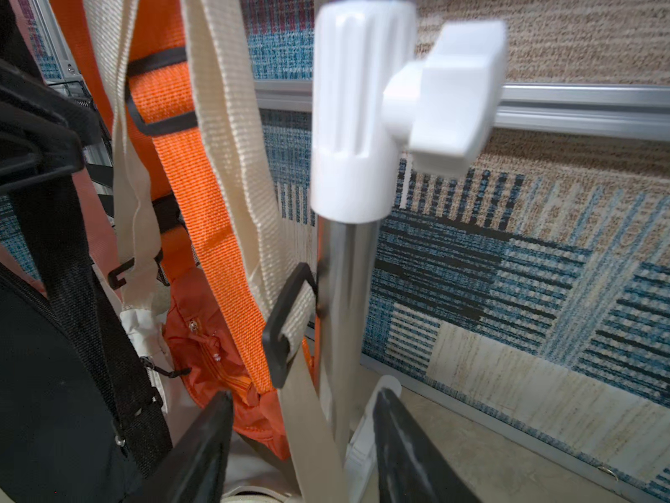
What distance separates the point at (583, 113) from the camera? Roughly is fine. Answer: I'd estimate 23 centimetres.
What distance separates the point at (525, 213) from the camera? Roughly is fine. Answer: I'd estimate 32 centimetres.
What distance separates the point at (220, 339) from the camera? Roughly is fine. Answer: I'd estimate 32 centimetres.
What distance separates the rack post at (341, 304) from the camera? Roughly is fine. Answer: I'd estimate 11 centimetres.
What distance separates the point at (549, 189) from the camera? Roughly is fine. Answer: I'd estimate 31 centimetres.
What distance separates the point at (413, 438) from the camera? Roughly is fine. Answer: I'd estimate 7 centimetres.
